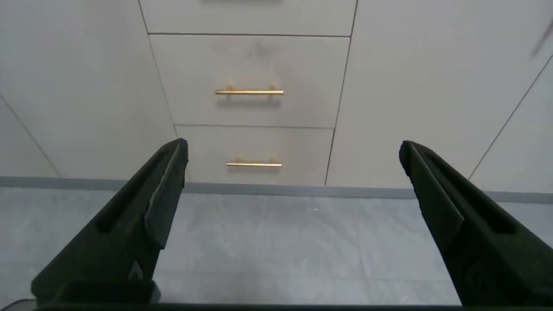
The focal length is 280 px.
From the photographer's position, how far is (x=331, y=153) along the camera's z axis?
762 mm

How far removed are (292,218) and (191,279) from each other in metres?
0.345

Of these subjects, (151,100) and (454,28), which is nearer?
(454,28)

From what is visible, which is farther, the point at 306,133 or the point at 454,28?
the point at 306,133

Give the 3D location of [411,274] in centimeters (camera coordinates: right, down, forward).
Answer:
(37.4, 32.8, 77.6)

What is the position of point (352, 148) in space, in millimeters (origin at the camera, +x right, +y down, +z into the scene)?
(203, -19, 744)

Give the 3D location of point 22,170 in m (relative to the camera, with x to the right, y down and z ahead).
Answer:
(-0.811, 0.049, 0.901)

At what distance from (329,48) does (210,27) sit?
0.788 ft

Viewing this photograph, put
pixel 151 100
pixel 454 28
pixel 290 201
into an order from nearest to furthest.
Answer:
pixel 454 28
pixel 151 100
pixel 290 201

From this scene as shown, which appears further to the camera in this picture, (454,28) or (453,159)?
(453,159)

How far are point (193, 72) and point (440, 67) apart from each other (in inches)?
20.59

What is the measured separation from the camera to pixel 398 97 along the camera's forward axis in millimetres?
632

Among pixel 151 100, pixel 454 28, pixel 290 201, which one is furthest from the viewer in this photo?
pixel 290 201

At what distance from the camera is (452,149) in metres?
0.728

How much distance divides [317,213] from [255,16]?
618 mm

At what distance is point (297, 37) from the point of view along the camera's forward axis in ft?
1.825

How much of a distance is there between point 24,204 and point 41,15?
2.314ft

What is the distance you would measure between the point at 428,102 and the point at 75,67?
2.623 feet

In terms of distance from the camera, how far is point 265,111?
682 mm

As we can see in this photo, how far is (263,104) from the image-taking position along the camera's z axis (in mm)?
669

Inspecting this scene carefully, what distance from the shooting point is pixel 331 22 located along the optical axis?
0.533 meters

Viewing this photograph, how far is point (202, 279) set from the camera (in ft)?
2.527

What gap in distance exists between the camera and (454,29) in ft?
1.729
